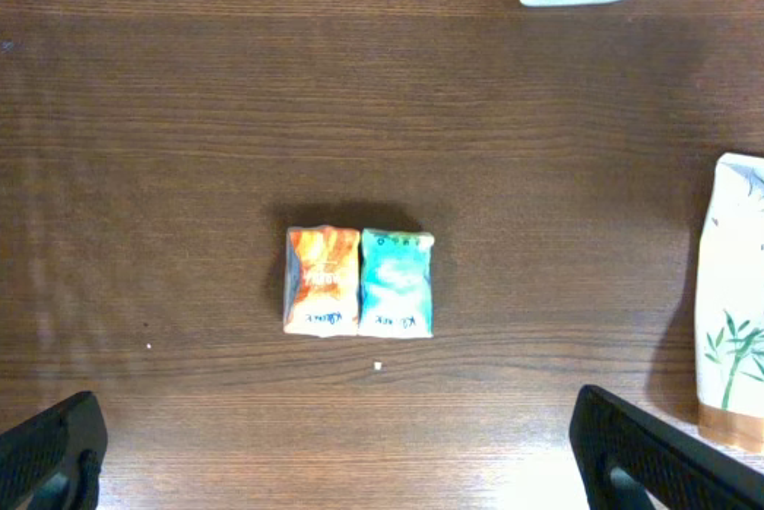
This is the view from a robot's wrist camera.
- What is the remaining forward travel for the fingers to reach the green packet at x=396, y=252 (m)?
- 0.220 m more.
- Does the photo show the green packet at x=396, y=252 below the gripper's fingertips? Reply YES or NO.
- NO.
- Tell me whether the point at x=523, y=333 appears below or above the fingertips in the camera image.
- The point at x=523, y=333 appears above the fingertips in the camera image.
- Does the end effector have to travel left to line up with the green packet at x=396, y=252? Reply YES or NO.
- NO.
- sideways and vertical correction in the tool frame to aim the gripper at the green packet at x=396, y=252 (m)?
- It's 0.038 m to the right and 0.073 m down in the gripper's frame.
